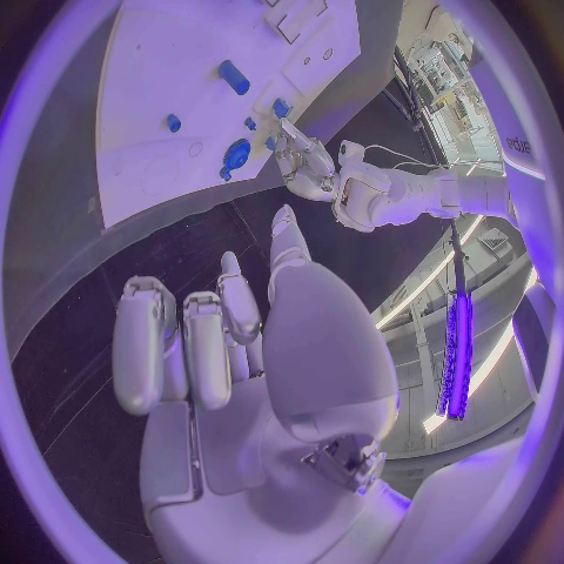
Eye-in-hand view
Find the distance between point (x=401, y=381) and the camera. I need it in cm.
202.3 centimeters
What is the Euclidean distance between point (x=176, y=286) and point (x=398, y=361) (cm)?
318.9 centimeters
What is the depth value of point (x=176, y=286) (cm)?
68.4 centimeters
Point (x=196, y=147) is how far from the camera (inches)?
7.6 inches
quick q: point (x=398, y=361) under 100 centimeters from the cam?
no
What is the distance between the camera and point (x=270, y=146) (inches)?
12.5 inches
